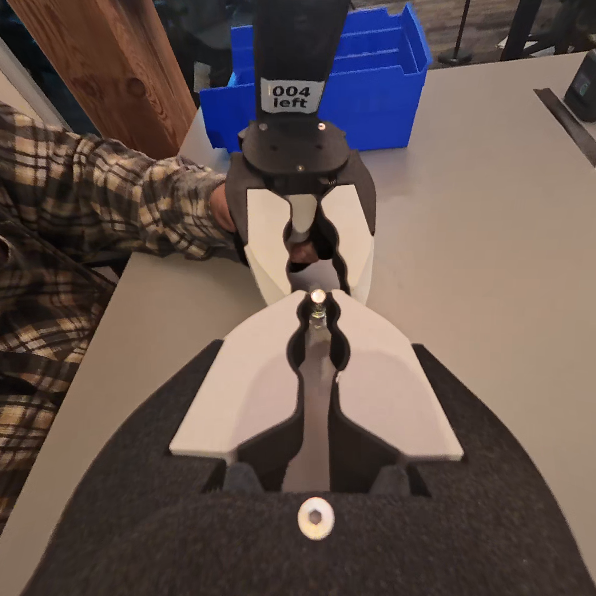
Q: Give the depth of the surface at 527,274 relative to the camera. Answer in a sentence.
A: The surface at 527,274 is at a depth of 27.9 cm.
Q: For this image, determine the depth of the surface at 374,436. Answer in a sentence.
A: In this image, the depth of the surface at 374,436 is roughly 6.4 cm.
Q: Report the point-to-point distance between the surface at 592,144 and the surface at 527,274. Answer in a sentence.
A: Between the surface at 592,144 and the surface at 527,274, the distance is 25.4 cm.
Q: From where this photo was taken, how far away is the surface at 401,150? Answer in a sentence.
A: From where the picture was taken, the surface at 401,150 is about 42.7 cm away.
